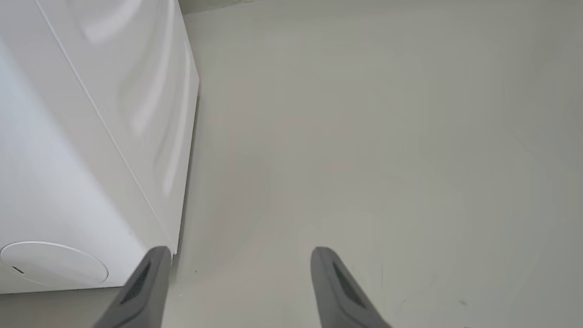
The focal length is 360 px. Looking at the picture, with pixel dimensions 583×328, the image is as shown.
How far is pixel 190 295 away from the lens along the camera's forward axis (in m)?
0.376

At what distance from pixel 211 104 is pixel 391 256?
14.57 inches

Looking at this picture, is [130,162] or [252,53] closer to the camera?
[130,162]

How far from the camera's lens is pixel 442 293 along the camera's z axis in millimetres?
370

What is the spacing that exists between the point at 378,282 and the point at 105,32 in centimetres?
35.0

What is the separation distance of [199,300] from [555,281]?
1.169ft

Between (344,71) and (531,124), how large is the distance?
267 millimetres

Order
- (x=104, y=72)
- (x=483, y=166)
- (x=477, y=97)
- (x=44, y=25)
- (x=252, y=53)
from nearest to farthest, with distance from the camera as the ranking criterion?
(x=44, y=25) < (x=104, y=72) < (x=483, y=166) < (x=477, y=97) < (x=252, y=53)

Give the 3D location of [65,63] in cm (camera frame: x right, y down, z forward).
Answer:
(-14.8, -6.8, 21.9)

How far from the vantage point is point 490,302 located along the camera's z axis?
36.2 centimetres

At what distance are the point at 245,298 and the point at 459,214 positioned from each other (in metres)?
0.257

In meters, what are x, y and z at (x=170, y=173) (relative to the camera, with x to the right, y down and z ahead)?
(-0.143, 0.010, 0.406)

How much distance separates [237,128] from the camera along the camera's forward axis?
55.0 cm

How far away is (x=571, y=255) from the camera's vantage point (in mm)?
392

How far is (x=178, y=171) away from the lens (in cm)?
43.7

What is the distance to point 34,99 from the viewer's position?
0.624 feet

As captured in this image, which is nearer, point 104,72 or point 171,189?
point 104,72

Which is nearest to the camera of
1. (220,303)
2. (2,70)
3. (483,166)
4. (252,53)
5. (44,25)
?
(2,70)

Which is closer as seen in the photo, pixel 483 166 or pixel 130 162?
pixel 130 162

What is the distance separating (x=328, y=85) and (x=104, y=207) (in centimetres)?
42.3

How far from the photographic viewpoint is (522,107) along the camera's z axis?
0.535 m

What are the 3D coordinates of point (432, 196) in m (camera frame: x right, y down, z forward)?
(0.163, 0.039, 0.447)

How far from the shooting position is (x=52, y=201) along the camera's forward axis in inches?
9.96
